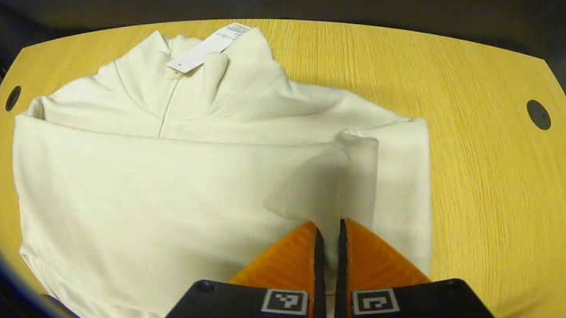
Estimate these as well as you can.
> depth from camera for the cream sweatshirt @ column 148, row 184
A: 5.5cm
B: 21.5cm
C: 2.8cm
D: 10.8cm
B
> Determine whether the wooden table @ column 505, row 199 is positioned at a distance of less than 8cm from the camera.
A: Yes
B: No
B
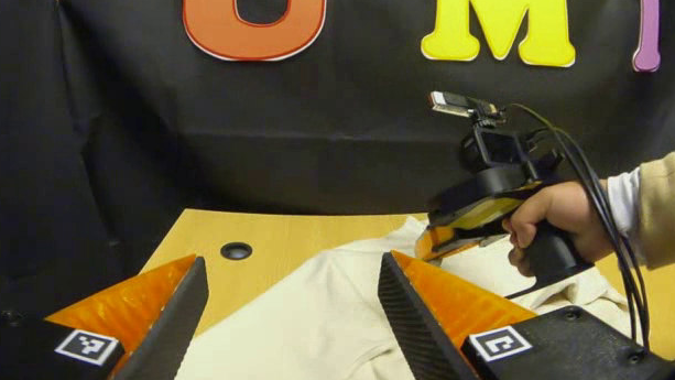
> depth from camera for the wooden table @ column 279, row 235
A: 64.1cm
B: 45.1cm
A
> Determine whether the cream garment @ column 279, row 350 is positioned at a distance of less than 60cm from the camera.
A: Yes
B: No
A
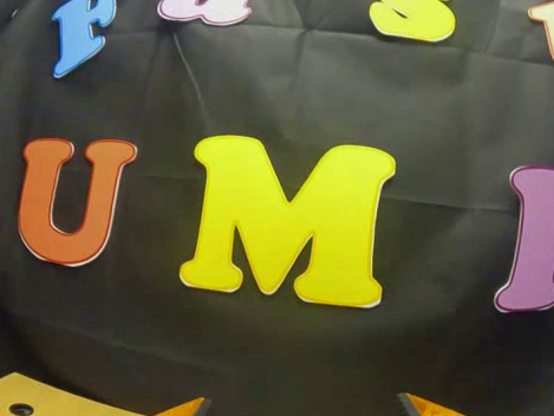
> depth from camera for the surface at column 404, row 138
A: 119.3cm
B: 375.0cm
C: 67.3cm
D: 211.5cm
C
> Determine whether the surface at column 457, row 173 is positioned at a distance of less than 30cm from the camera.
A: No
B: Yes
A
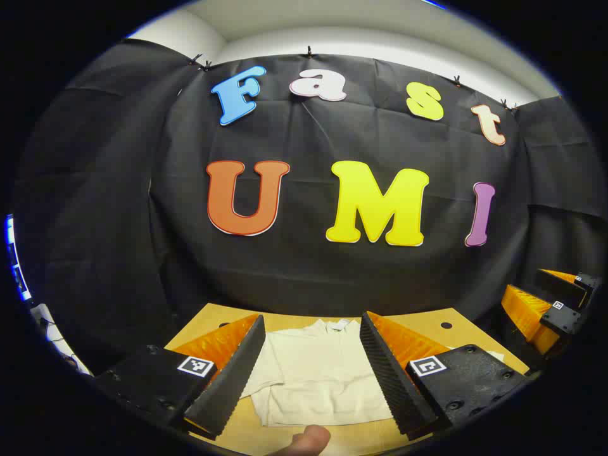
> depth from camera for the black back wall @ column 318, row 266
A: 27.0cm
B: 66.8cm
C: 42.5cm
D: 17.2cm
B
> Determine whether the pale cream garment @ column 318, row 373 is positioned at a distance of less than 19cm from the camera.
A: Yes
B: No
B
